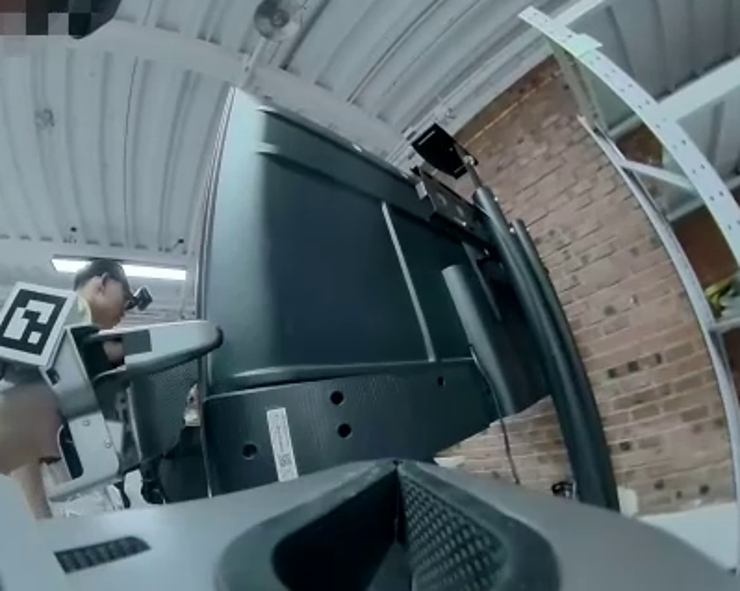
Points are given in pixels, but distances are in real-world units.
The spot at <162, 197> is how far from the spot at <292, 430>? 99.8 in
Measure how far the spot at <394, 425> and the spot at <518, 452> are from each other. 46.3 in
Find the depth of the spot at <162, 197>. 77.3 in
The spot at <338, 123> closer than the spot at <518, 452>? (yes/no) no
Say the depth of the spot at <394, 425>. 10.9 in
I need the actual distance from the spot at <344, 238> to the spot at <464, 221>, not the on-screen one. 10.4 in
